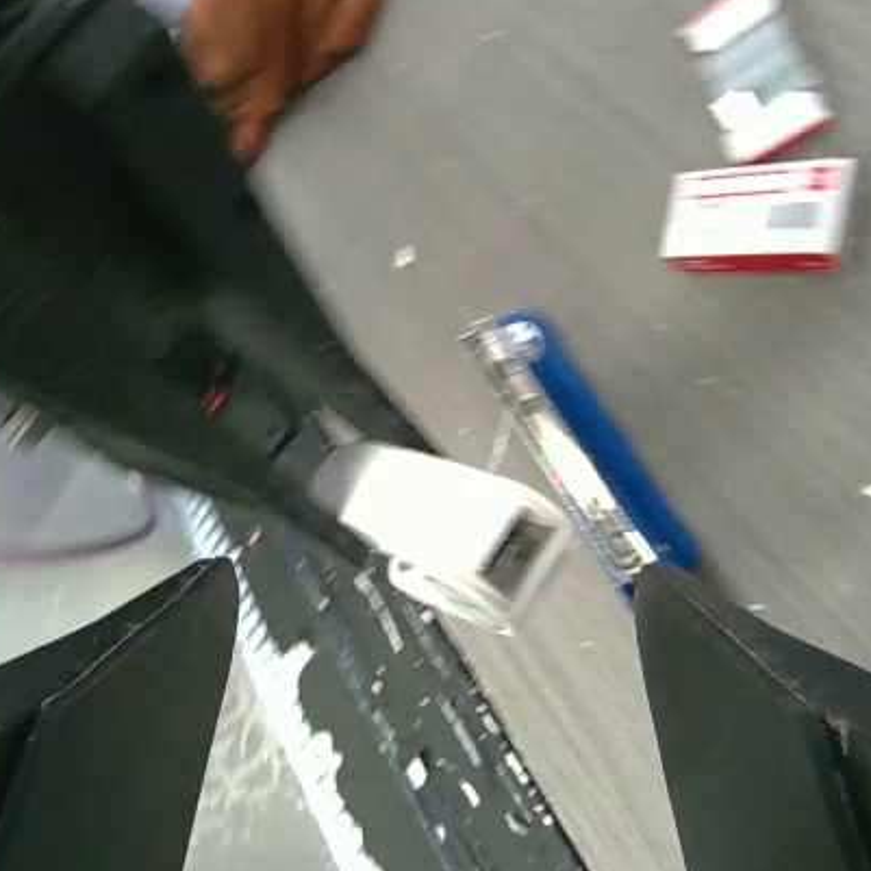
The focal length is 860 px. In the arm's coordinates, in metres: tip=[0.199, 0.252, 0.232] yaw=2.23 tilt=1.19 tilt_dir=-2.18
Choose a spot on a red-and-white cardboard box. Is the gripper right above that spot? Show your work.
Red-and-white cardboard box: at (746, 218)
Where the gripper would land: (540, 587)
Gap right in the picture ≈ 0.001 m
Gap up in the picture ≈ 0.156 m
Picture right, in the arm's axes = (cos(yaw), sin(yaw)) = (cos(2.23), sin(2.23)) = (-0.612, 0.790)
Picture up, in the arm's axes = (-sin(yaw), cos(yaw)) = (-0.790, -0.612)
Move = gap right * picture right + gap up * picture up = 0.001 * (-0.612, 0.790) + 0.156 * (-0.790, -0.612) = (-0.124, -0.095) m
Goal = tip + move = (0.199, 0.252) + (-0.124, -0.095) = (0.075, 0.157) m
Length of the move = sqrt((-0.124)^2 + (-0.095)^2) = 0.156 m
Lined up (within 0.02 m)? 0.156 >= 0.02, so no
